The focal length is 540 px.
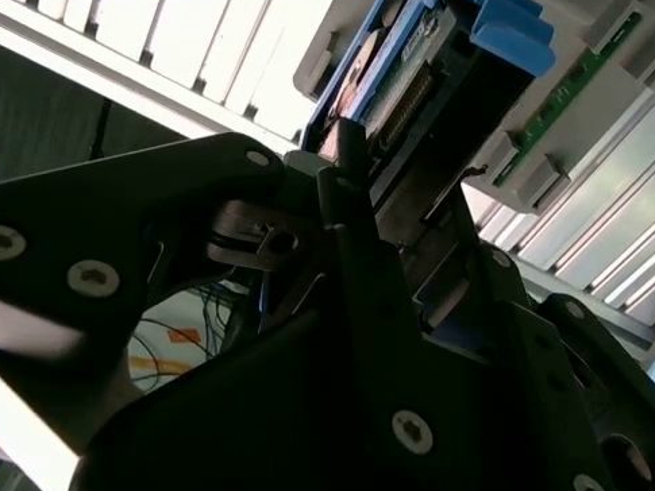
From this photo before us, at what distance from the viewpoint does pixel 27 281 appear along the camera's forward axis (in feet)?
0.218

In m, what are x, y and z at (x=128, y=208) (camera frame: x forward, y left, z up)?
(0.084, 0.031, 0.006)

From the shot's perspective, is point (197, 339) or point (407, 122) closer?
point (407, 122)

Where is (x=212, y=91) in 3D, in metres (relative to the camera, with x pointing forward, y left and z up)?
(0.379, 0.082, 0.110)

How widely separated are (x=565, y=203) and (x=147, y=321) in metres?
1.333

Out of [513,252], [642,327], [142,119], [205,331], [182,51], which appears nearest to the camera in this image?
[182,51]

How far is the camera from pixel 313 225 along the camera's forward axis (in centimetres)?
11.2

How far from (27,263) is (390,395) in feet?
0.161

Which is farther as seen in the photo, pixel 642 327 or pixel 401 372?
pixel 642 327

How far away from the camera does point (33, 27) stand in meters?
0.364

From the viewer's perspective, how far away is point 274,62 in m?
0.362

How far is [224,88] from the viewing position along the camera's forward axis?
376mm

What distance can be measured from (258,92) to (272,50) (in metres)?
0.033

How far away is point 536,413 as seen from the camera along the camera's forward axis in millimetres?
78

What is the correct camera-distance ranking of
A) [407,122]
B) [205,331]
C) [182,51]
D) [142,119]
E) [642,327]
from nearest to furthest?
[407,122] < [182,51] < [642,327] < [142,119] < [205,331]

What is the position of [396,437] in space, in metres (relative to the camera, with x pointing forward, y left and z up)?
(0.066, -0.008, -0.023)

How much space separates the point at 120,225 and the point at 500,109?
0.285 feet

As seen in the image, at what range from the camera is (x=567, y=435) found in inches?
2.99

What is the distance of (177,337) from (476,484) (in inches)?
61.34

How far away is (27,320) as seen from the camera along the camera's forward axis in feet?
0.212

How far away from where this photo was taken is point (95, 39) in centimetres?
36.7

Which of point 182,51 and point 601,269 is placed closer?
point 182,51
